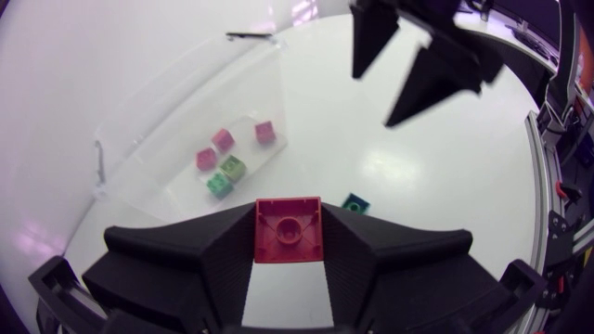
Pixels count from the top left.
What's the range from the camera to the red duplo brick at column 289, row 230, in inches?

3.8 in

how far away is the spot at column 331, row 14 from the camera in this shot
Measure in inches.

40.6 in

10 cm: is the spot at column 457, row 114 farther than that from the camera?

yes

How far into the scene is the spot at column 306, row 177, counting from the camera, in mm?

313 mm

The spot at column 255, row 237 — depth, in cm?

9.2 cm

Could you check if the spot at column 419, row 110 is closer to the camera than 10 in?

yes

